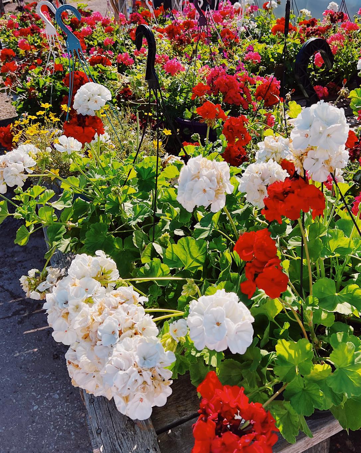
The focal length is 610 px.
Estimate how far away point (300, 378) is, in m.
0.993
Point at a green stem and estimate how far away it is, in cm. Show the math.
Position in the image: (306, 256)
Edge pixels: (299, 219), (311, 295)
Span in pixels = √((311 - 299)² + (295 - 219)²) = 77 px
Actual span ≈ 13.3 cm
Distance = focal length × actual span / span in pixels = 610 × 13.3 / 77 = 105.4 cm
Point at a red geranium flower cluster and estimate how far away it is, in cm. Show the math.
Position in the image: (261, 263)
Edge pixels: (250, 231), (272, 298)
Span in pixels = √((272 - 250)² + (298 - 231)²) = 71 px
Actual span ≈ 10.7 cm
Distance = focal length × actual span / span in pixels = 610 × 10.7 / 71 = 91.9 cm
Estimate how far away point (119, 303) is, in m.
0.974
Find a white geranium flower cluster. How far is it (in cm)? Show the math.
Position in the image: (109, 337)
Edge pixels: (69, 266), (151, 412)
Span in pixels = √((151 - 69)² + (412 - 266)²) = 167 px
Actual span ≈ 26.2 cm
Distance = focal length × actual span / span in pixels = 610 × 26.2 / 167 = 95.7 cm
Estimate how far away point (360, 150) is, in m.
1.354
